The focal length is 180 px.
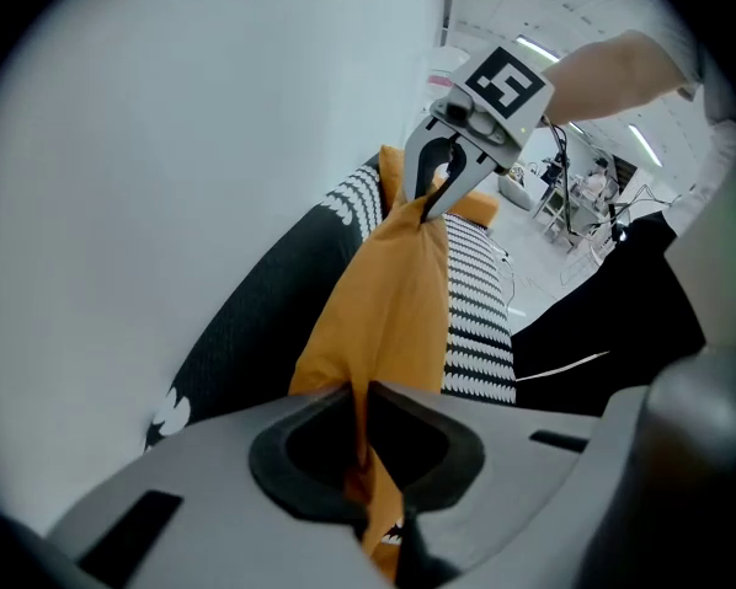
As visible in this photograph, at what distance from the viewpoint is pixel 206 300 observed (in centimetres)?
15.4

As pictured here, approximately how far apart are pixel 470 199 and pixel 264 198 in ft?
3.52

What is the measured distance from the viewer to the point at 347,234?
356mm

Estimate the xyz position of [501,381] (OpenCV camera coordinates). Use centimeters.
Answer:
(39.9, 25.8, 45.8)

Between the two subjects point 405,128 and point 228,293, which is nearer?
point 228,293

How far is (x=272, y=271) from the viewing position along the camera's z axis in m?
0.22

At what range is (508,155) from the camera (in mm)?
138

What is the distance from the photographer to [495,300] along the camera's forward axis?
0.65m

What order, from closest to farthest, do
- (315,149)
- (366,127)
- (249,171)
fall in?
(249,171) < (315,149) < (366,127)

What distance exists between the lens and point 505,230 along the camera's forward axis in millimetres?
1825

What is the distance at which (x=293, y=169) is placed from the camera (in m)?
0.23

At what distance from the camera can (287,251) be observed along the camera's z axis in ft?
0.79

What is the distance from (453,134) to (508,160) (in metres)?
0.06

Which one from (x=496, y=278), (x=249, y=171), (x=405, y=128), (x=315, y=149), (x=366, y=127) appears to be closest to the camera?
(x=249, y=171)

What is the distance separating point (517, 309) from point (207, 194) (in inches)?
64.86

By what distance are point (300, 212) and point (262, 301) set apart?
0.17m

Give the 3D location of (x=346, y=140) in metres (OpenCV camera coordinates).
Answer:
(-0.046, -0.357, 0.356)

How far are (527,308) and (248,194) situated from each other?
68.63 inches

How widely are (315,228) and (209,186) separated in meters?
0.18

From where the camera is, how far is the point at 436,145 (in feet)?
0.57

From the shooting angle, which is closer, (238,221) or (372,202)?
(238,221)

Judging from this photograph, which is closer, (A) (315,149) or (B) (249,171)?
(B) (249,171)

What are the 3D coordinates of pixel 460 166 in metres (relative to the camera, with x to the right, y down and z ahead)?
(0.102, -0.139, 0.168)
